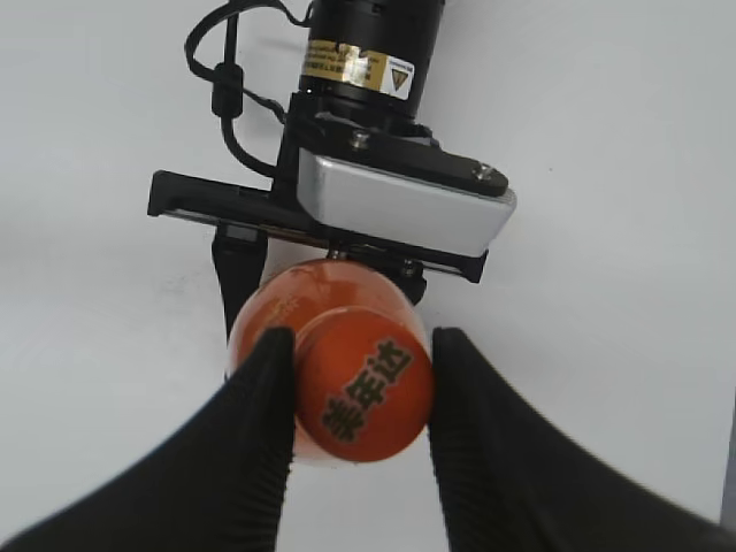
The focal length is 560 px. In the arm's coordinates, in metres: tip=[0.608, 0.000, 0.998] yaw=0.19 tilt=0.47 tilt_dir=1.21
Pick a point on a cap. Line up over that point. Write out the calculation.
Cap: pixel (367, 386)
Spot straight below the gripper: (364, 375)
Gap right in the image ≈ -0.003 m
Gap up in the image ≈ 0.001 m
Image right, in the arm's axes = (cos(yaw), sin(yaw)) = (cos(0.19), sin(0.19)) = (0.982, 0.189)
Image up, in the arm's axes = (-sin(yaw), cos(yaw)) = (-0.189, 0.982)
Move = gap right × image right + gap up × image up = -0.003 × (0.982, 0.189) + 0.001 × (-0.189, 0.982) = (-0.003, 0.000) m
New position = tip + move = (0.608, 0.000) + (-0.003, 0.000) = (0.605, 0.000) m
Length of the move = √((-0.003)² + 0.000²) = 0.003 m
Lined up before the move (within 0.02 m)? 0.003 < 0.02, so yes
